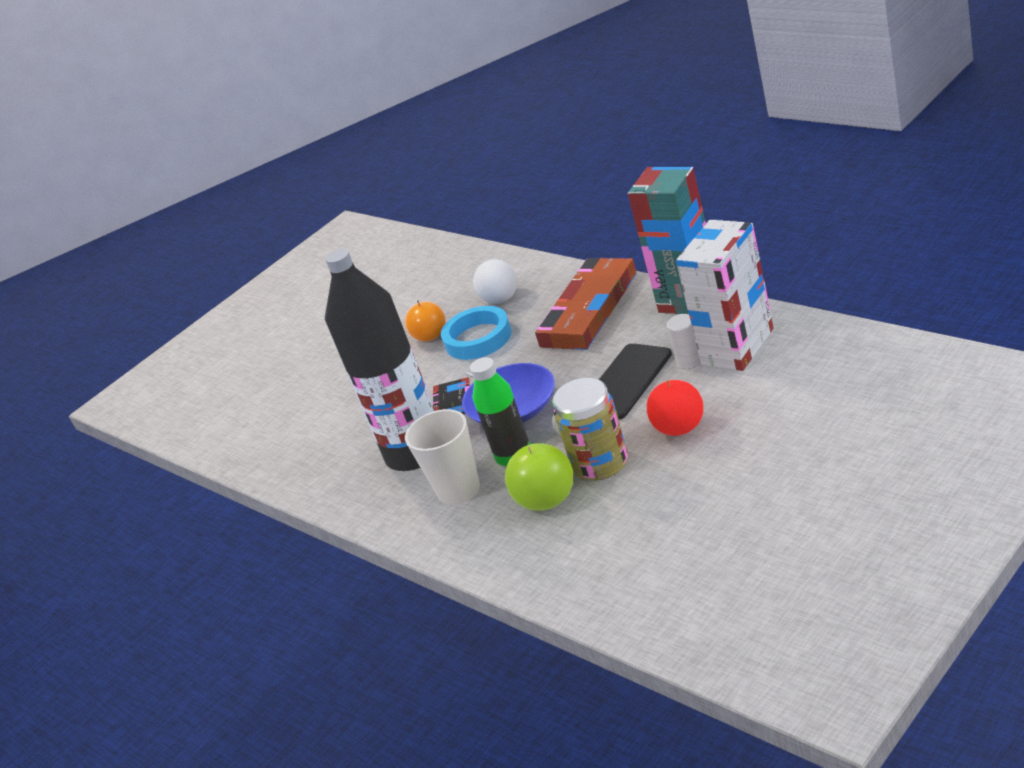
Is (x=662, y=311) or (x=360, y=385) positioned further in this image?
(x=662, y=311)

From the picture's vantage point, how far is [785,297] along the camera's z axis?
3.06 meters

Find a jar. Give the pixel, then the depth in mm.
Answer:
[590, 429], 1668 mm

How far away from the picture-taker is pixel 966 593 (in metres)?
1.42

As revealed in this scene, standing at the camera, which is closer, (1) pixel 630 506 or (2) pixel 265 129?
(1) pixel 630 506

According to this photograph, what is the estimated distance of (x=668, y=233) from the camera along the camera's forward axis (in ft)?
6.17

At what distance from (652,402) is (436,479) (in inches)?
11.14

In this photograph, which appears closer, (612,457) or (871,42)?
(612,457)

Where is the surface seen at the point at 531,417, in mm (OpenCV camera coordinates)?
(26, 44, 1835)

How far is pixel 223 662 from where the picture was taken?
2611 mm

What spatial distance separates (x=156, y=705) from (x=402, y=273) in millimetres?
948

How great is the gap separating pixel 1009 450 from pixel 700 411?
362 millimetres

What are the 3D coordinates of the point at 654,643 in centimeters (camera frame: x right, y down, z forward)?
(15.1, 27.4, 148.0)

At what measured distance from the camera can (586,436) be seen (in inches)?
65.89

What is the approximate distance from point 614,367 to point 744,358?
0.18m

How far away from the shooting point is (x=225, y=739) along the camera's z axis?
8.034 feet

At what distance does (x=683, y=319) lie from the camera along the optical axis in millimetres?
1834

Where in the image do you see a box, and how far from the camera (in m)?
[725,294], 1.750 m

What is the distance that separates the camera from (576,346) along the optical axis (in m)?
1.96
